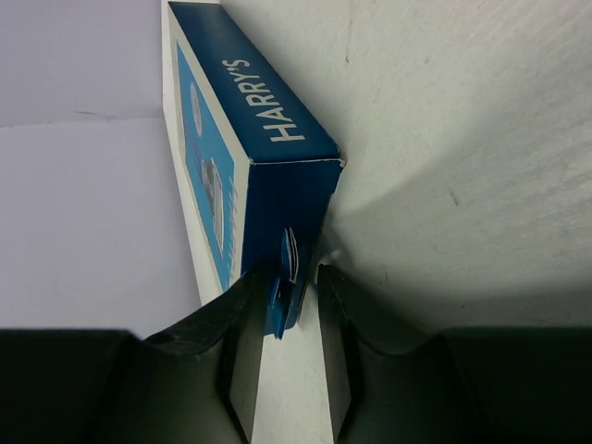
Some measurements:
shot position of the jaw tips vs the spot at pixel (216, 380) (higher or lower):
higher
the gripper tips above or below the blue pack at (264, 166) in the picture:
below
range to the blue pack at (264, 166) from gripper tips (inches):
2.0
